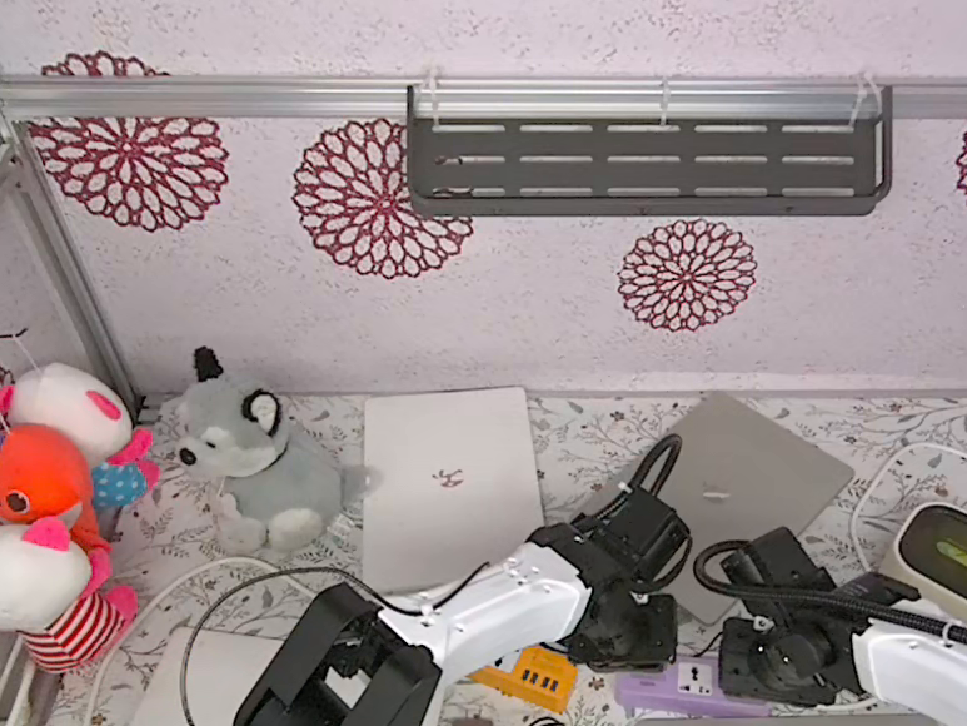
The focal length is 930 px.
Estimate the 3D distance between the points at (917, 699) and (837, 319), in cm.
70.7
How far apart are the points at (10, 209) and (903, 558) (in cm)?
103.6
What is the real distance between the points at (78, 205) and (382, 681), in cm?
79.2
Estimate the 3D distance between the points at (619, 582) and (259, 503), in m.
0.465
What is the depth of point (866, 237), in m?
1.106
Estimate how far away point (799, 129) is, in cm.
99.1
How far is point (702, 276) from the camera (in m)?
1.148
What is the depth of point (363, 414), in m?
1.215
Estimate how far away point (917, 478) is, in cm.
115.3
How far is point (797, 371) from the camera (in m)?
1.262
